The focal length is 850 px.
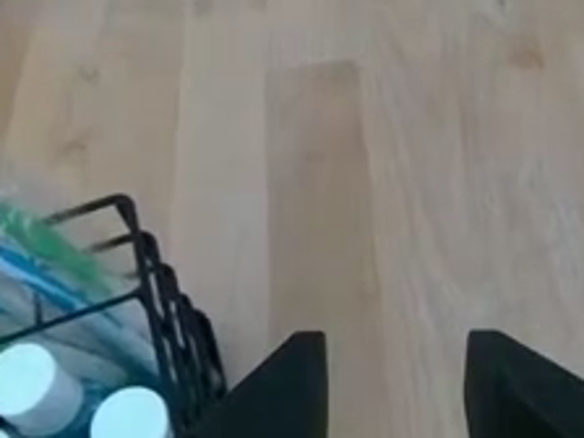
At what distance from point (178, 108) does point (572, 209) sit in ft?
0.67

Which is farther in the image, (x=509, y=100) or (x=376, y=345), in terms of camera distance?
(x=509, y=100)

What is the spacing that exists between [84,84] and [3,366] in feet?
0.80

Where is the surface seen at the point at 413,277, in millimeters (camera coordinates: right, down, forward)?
(52, 25, 359)

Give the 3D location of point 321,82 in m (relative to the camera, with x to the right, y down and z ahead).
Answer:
(0.015, -0.070, 0.432)

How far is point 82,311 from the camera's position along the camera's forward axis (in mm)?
256

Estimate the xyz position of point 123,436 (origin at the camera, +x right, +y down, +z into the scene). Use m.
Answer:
(-0.046, 0.059, 0.232)

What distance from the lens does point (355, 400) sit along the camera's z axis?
33.3 cm

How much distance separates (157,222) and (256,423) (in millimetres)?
327

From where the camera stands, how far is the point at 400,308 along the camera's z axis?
1.153 ft

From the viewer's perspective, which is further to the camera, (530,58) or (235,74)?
(235,74)

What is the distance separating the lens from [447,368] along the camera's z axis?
13.14 inches

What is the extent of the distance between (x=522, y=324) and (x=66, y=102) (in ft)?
0.87

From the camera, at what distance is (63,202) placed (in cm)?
41.7

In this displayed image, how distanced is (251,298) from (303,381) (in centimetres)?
28.1

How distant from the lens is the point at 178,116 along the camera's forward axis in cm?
43.6

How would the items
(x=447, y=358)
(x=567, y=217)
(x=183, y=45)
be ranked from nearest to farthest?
1. (x=447, y=358)
2. (x=567, y=217)
3. (x=183, y=45)

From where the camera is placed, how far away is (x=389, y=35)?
443mm

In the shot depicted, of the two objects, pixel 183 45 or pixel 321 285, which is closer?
pixel 321 285

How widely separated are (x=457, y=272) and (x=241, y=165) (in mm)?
119

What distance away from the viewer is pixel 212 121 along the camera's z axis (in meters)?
0.43

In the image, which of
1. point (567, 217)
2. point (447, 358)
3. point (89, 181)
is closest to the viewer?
point (447, 358)

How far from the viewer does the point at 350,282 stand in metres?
0.36
